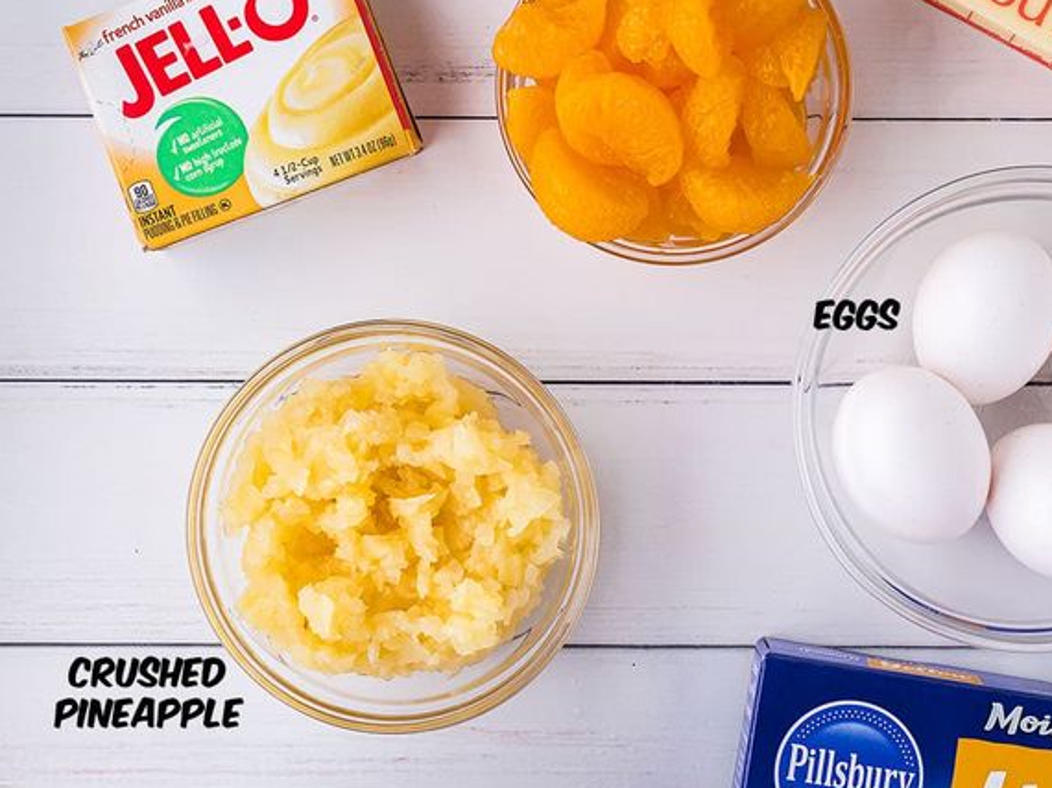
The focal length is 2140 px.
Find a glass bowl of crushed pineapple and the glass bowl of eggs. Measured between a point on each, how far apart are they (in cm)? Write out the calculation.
Glass bowl of crushed pineapple: pixel (392, 526), depth: about 62.3 cm
Glass bowl of eggs: pixel (1036, 408), depth: about 66.8 cm
Gap across the image: about 19.8 cm
Depth gap = 66.8 - 62.3 = 4.5 cm
Distance = sqrt(gap across the image^2 + depth gap^2) = sqrt(19.8^2 + 4.5^2) = 20.3 cm
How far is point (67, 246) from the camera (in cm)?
67.7
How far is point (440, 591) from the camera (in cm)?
61.2
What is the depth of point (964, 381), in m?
0.640
